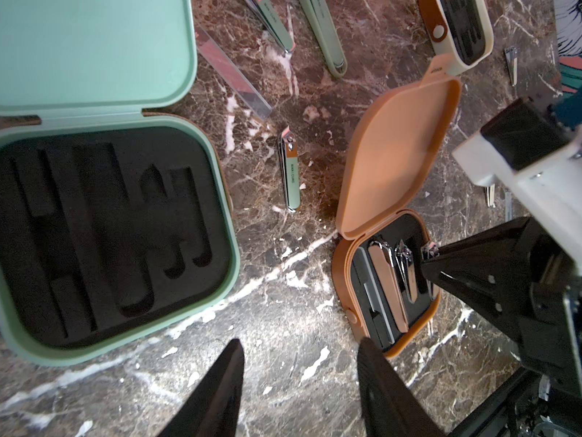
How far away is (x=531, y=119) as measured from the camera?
0.384 feet

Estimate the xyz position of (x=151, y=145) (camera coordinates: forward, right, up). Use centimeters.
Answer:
(14.1, -7.9, 3.9)

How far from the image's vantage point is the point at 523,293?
146 mm

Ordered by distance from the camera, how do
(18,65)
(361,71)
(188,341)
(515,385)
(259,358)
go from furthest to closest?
(515,385)
(361,71)
(259,358)
(188,341)
(18,65)

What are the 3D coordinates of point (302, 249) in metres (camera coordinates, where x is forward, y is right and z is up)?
(0.199, 0.009, -0.023)

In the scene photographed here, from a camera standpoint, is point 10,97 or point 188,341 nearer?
point 10,97

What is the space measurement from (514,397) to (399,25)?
475 millimetres

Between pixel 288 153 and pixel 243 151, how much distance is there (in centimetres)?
3.3

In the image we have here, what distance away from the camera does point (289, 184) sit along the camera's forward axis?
0.187 metres

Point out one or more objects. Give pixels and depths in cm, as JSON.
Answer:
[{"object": "nail file", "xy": [233, 83], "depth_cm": 17.6}, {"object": "mint case", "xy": [220, 189], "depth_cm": 15.2}, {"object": "green clipper", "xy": [290, 174], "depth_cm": 18.6}]

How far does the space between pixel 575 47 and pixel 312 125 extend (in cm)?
70.4

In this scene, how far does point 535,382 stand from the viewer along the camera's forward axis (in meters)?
0.353

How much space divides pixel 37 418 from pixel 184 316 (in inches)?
3.08

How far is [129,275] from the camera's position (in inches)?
5.46

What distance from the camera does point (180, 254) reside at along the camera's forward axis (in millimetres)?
149

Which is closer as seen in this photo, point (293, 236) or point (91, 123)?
point (91, 123)

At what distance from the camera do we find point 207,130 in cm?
16.8

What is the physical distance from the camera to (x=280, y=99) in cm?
19.3
